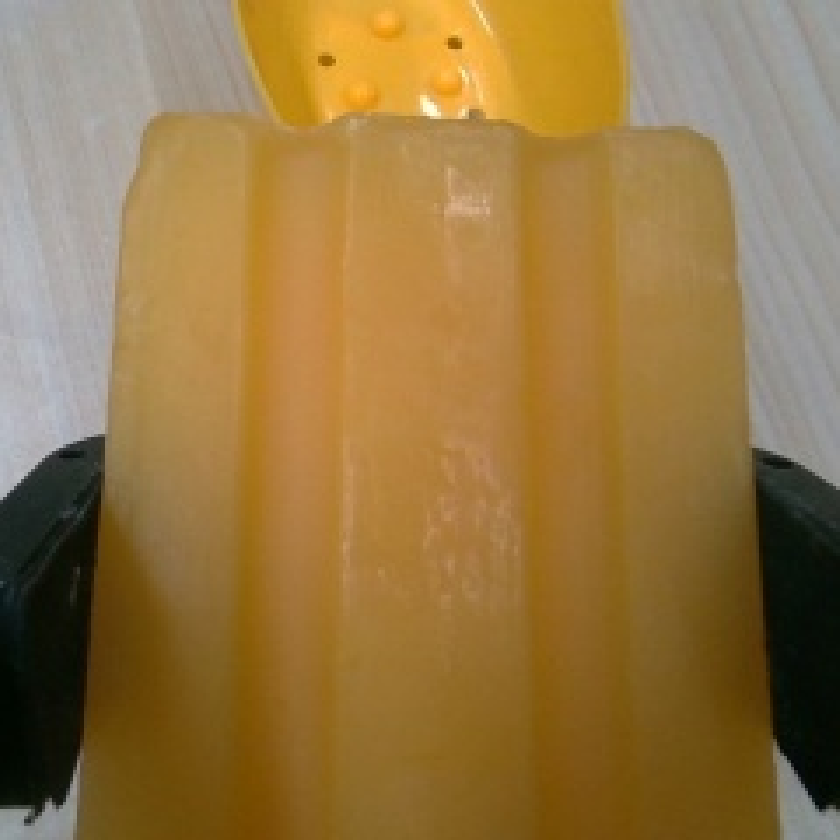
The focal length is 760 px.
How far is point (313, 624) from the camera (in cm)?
7.3
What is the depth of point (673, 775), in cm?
7.2
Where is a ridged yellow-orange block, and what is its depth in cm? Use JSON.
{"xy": [432, 635], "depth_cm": 7.3}
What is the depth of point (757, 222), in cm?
20.5
